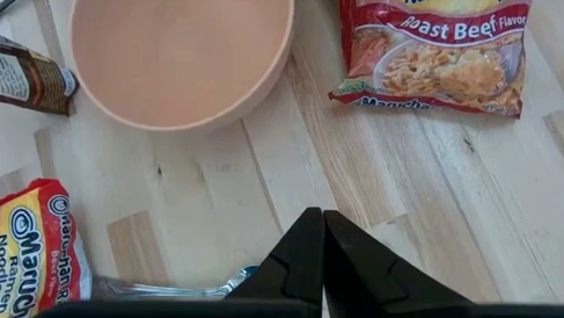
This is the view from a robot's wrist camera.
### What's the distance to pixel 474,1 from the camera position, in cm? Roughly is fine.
22 cm

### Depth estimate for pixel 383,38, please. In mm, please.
239 mm

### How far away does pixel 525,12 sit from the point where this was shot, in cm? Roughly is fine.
23 cm

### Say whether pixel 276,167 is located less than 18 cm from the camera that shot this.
No

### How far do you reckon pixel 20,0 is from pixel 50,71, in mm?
108 mm

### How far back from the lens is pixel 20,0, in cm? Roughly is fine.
35 cm

